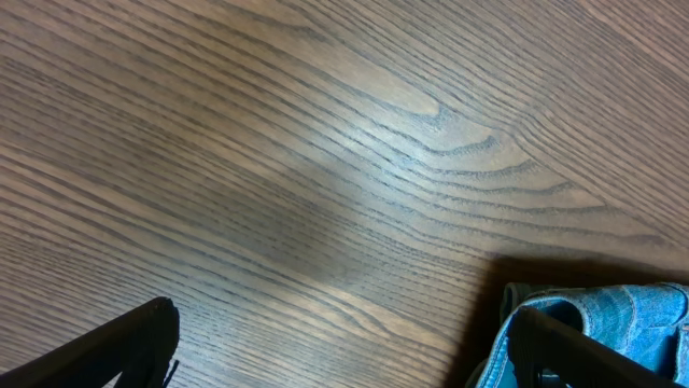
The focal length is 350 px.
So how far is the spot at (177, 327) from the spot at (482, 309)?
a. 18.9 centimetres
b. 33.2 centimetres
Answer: a.
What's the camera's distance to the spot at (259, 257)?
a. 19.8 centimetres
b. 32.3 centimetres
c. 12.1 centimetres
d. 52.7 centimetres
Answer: a.
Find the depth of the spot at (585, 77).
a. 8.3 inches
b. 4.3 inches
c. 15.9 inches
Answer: a.
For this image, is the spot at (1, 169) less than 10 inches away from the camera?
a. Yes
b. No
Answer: a.
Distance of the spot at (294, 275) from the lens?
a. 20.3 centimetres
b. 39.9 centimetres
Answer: a.
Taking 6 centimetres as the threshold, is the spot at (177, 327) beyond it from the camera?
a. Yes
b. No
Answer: a.
